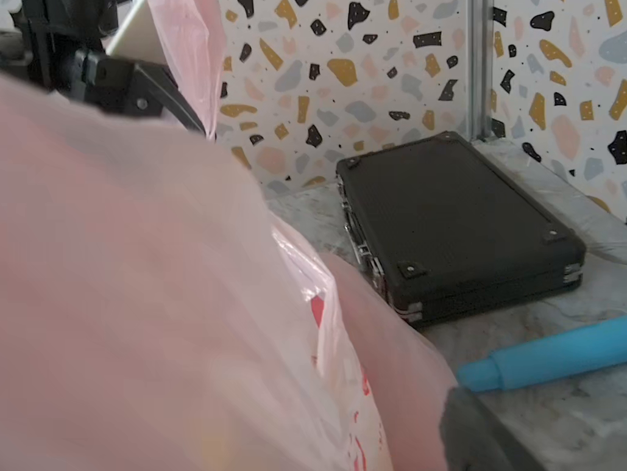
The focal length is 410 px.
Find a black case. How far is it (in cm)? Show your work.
Location: (460, 248)
Edges: (355, 250), (538, 203)
Apparent size = √((538 - 355)² + (250 - 203)²) = 189 px
True size ≈ 22.0 cm
Distance from the camera = focal length · true size / apparent size = 410 · 22.0 / 189 = 47.7 cm
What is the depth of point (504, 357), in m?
0.367
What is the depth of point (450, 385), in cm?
32.5
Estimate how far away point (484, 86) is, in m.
0.760
